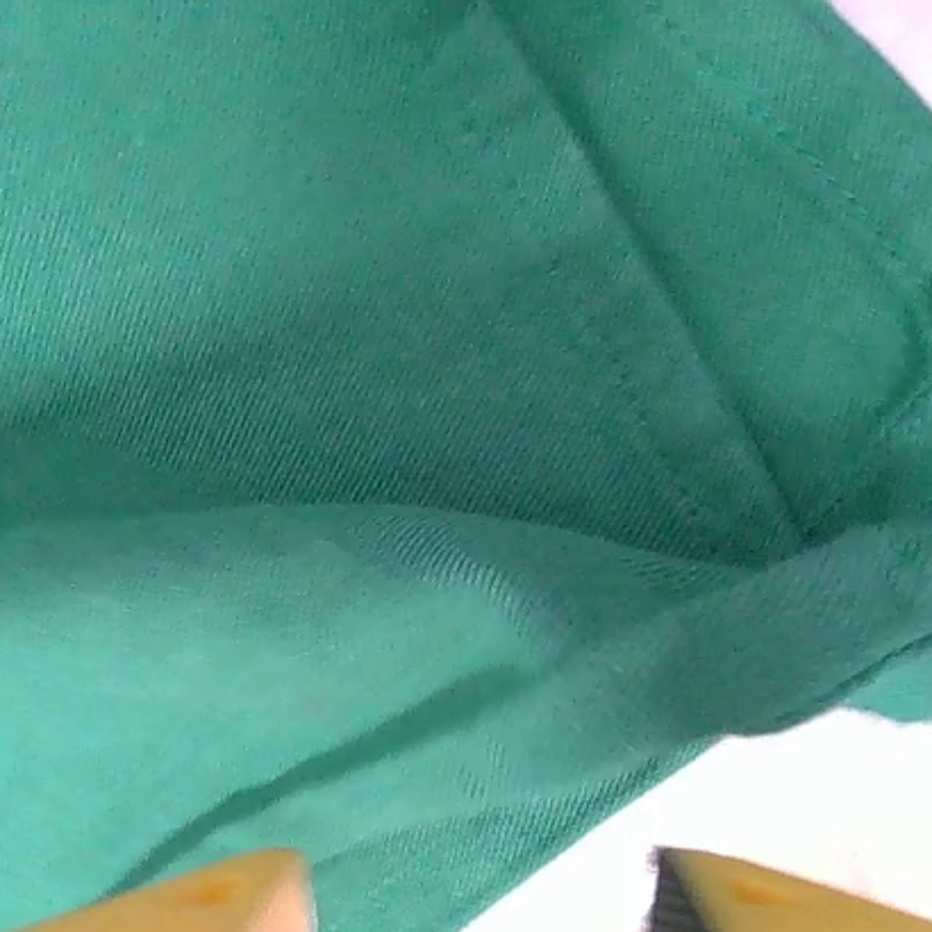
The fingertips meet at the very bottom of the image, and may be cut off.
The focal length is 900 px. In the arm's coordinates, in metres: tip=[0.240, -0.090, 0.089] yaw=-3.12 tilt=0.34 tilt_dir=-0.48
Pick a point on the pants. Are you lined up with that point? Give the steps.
Pants: pixel (203, 451)
Where the gripper would land: (591, 661)
Error right in the picture ~ -0.080 m
Error up in the picture ~ 0.029 m
Picture right, in the arm's axes = (cos(yaw), sin(yaw)) = (cos(-3.12), sin(-3.12)) = (-1.000, -0.022)
Picture up, in the arm's axes = (-sin(yaw), cos(yaw)) = (0.022, -1.000)
Move = error right * picture right + error up * picture up = -0.080 * (-1.000, -0.022) + 0.029 * (0.022, -1.000) = (0.081, -0.027) m
Goal = tip + move = (0.240, -0.090) + (0.081, -0.027) = (0.321, -0.117) m
Length of the move = sqrt(0.081**2 + (-0.027)**2) = 0.085 m
Lined up (within 0.02 m)? 0.085 >= 0.02, so no
